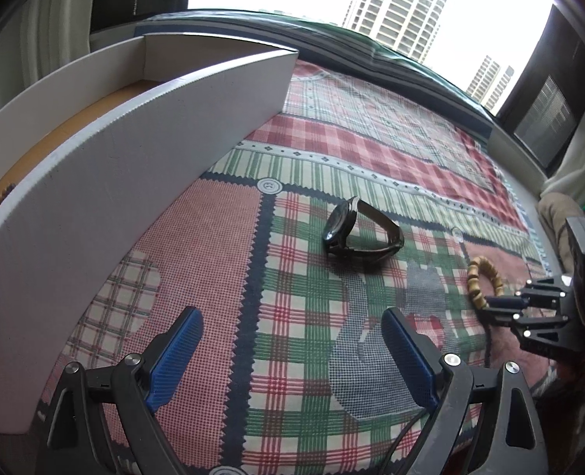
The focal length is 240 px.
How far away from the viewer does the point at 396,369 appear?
144 mm

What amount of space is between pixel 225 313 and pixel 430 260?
20.6 cm

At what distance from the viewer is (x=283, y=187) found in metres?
0.225

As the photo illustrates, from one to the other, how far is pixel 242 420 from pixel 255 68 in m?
0.279

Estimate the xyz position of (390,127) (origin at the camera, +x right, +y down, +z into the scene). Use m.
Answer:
(0.189, -0.213, 0.402)

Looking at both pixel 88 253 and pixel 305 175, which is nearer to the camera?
pixel 88 253

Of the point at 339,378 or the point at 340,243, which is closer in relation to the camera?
the point at 339,378

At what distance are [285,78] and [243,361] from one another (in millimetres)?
317

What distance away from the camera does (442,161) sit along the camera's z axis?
0.376m

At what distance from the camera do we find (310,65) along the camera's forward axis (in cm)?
47.3

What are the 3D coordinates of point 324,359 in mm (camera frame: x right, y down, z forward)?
(21, 79, 141)

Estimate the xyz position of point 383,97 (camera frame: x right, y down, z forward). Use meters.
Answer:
(0.233, -0.358, 0.508)

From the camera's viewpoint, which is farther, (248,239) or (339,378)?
(248,239)

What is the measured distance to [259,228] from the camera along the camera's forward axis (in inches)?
7.51

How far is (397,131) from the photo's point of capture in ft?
1.304

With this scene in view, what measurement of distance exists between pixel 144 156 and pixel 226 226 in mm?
85

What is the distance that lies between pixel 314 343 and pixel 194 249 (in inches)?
4.26

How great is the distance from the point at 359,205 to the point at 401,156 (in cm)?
20.9

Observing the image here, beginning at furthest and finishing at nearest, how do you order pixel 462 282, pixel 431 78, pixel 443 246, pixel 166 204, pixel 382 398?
pixel 431 78
pixel 443 246
pixel 462 282
pixel 166 204
pixel 382 398

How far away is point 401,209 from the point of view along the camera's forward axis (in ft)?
0.841

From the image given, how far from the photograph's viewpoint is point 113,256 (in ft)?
0.441

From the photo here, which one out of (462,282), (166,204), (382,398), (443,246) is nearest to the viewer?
(382,398)

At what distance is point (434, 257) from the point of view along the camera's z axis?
22.7 centimetres
